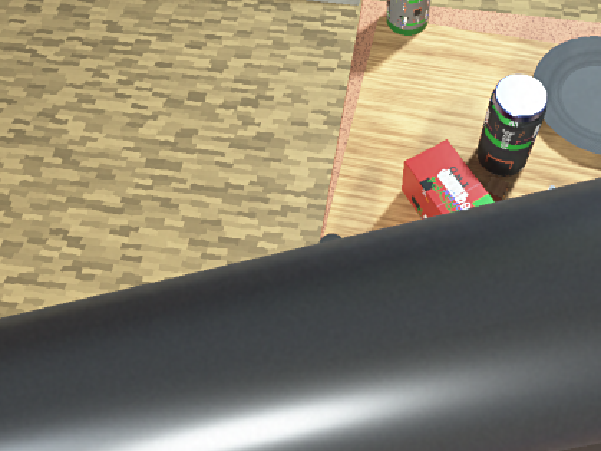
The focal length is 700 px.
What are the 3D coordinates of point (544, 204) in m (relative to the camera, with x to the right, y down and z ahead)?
(0.074, -0.006, 0.208)

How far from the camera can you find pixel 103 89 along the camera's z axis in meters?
2.04

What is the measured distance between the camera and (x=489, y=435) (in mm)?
201

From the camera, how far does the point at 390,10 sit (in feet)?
3.39

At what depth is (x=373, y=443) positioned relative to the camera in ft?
0.68

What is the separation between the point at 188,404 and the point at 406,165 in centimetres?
69.3

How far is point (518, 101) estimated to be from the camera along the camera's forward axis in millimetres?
818

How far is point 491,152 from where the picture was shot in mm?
901

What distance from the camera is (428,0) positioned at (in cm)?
100.7

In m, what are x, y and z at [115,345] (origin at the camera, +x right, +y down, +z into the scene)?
(-0.057, 0.037, 0.229)

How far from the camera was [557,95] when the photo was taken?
0.98 metres

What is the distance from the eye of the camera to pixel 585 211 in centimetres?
19.9

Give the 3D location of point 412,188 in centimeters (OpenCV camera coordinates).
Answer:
(14.6, -4.7, 90.0)
